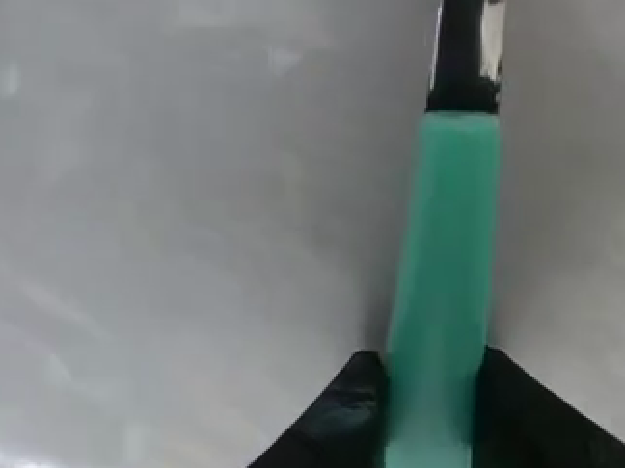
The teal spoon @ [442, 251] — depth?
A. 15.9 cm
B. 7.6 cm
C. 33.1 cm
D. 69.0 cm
B
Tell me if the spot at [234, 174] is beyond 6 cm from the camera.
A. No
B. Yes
B
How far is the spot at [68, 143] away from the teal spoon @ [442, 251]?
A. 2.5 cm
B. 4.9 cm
B
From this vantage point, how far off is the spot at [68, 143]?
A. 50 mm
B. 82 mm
B
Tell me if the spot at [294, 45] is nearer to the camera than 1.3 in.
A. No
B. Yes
A
